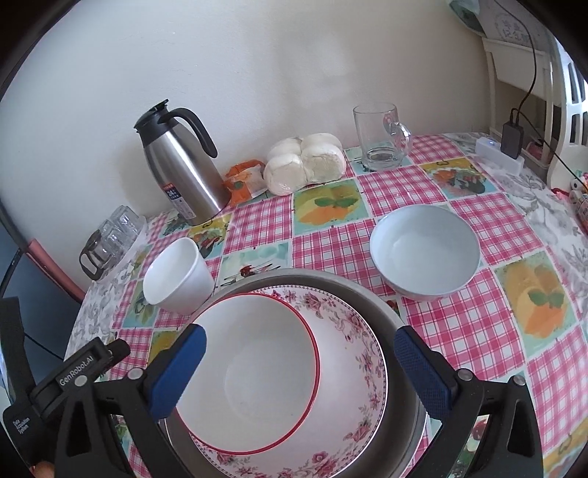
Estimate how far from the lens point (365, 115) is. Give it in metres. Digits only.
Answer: 0.31
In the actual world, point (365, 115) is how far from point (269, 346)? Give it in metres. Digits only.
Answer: 0.37
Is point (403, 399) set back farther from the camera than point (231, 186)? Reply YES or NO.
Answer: NO.
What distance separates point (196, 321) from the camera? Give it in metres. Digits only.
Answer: 0.17
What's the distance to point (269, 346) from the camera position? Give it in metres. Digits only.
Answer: 0.20
